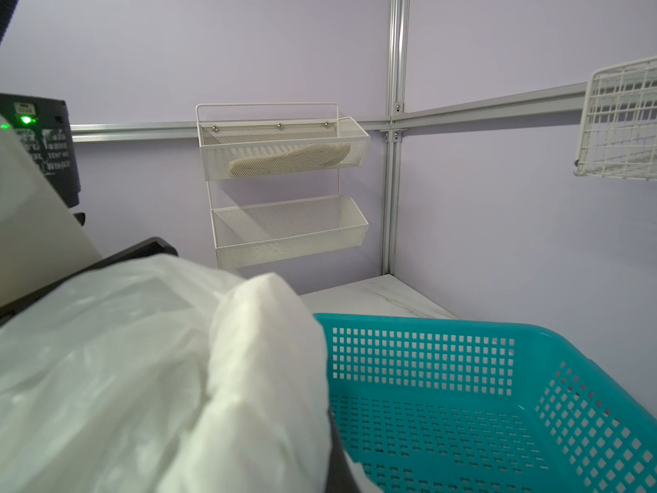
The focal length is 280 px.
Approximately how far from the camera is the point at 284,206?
2.161 feet

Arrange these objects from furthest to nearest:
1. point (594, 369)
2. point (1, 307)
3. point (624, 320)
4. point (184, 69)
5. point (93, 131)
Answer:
point (184, 69)
point (93, 131)
point (624, 320)
point (594, 369)
point (1, 307)

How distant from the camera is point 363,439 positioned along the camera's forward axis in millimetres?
370

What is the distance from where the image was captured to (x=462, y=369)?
1.392 feet

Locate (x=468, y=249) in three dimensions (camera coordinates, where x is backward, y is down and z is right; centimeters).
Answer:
(-60.2, 0.6, 28.3)

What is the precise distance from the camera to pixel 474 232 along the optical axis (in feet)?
1.914

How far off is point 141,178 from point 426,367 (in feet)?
2.021

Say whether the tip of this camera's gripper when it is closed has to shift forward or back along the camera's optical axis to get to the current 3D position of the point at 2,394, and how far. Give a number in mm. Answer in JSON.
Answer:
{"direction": "back", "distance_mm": 45}

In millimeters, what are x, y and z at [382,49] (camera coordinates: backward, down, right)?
(-678, -451, 127)

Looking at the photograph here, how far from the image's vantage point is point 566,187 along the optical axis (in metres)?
0.435

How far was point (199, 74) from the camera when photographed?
531 mm

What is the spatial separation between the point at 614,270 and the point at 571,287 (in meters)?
0.055

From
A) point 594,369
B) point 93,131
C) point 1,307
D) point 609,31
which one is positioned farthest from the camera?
point 93,131

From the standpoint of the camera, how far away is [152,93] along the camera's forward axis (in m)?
0.504

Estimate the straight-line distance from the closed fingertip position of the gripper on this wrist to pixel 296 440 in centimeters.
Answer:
3.7

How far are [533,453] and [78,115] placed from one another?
2.781 ft

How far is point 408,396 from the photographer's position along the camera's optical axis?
430 millimetres

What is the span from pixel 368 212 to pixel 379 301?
0.782 ft

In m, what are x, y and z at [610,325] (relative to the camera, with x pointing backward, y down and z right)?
(-0.417, 0.100, 0.378)

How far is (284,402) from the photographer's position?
0.202ft

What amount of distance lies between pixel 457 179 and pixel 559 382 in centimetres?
36.7

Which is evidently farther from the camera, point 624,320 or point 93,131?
point 93,131

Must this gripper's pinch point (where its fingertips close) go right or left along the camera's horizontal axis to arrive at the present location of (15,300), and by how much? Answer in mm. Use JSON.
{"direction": "left", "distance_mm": 93}

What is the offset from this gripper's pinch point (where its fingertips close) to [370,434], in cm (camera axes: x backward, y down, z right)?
(-28.1, 18.3, 6.2)

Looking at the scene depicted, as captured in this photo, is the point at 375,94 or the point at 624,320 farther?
the point at 375,94

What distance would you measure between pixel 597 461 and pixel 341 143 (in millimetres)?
515
